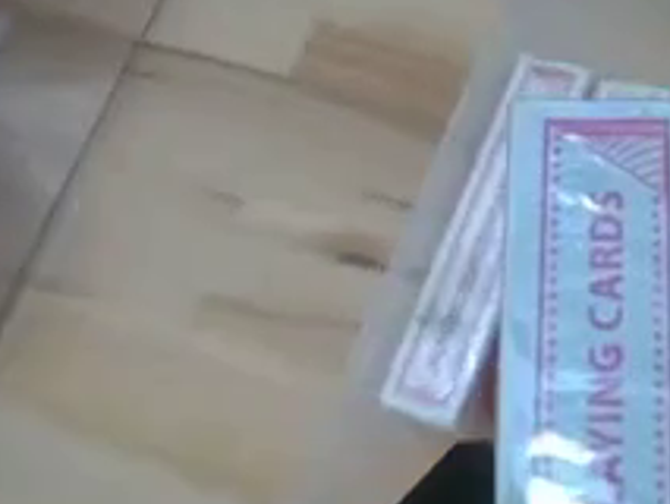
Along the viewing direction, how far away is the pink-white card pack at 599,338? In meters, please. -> That's 0.090 m.
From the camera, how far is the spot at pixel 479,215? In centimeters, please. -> Around 23.4 cm.
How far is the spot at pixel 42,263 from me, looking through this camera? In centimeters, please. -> Approximately 35.2 cm.
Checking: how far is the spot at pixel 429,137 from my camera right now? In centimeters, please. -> Estimated at 32.8 cm.
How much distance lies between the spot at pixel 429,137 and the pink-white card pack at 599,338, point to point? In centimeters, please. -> approx 24.1 cm
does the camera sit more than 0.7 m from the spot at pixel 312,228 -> No
